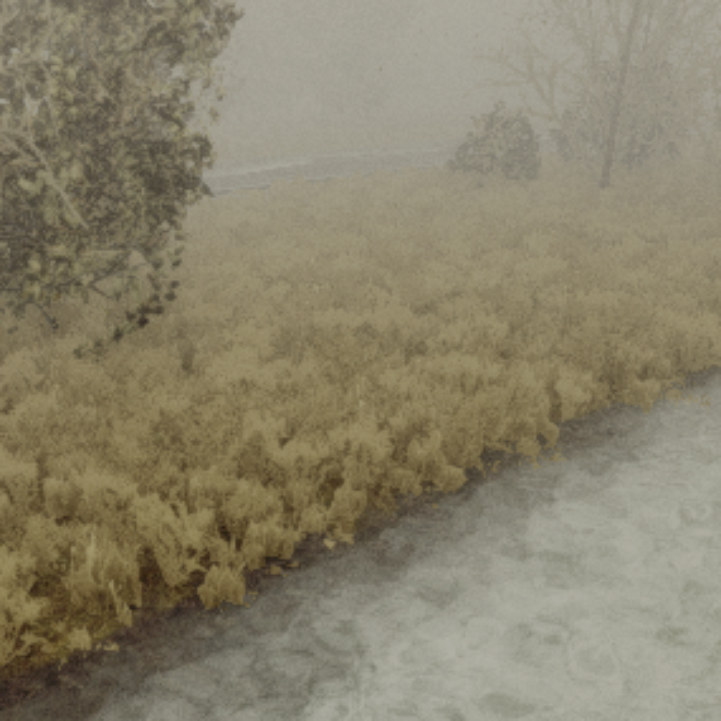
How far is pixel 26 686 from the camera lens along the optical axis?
4.50 m

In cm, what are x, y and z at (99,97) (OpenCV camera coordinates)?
(-278, -278, 826)

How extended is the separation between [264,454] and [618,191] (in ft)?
52.0

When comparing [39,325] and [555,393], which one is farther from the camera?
[39,325]

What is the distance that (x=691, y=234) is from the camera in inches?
622

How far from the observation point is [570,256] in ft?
46.3

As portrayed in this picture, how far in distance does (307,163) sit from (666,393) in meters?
20.6

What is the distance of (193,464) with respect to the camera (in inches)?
268

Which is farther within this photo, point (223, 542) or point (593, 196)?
point (593, 196)

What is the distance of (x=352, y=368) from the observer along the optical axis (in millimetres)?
8804

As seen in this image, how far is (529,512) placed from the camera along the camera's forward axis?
22.6 feet

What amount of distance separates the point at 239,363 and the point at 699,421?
4.63 meters

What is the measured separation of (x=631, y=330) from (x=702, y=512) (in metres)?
2.90

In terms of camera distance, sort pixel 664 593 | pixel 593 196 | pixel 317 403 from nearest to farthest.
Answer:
pixel 664 593 → pixel 317 403 → pixel 593 196

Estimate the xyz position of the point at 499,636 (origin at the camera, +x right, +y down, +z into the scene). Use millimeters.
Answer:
(857, 1801, 5474)

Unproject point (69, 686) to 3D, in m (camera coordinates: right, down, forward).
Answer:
(-1.74, 1.95, 4.54)

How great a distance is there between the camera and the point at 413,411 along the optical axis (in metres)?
7.93

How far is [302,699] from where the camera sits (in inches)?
187

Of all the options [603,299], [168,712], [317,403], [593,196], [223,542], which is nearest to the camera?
[168,712]

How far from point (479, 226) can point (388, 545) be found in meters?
9.45

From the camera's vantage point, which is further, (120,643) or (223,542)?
(223,542)
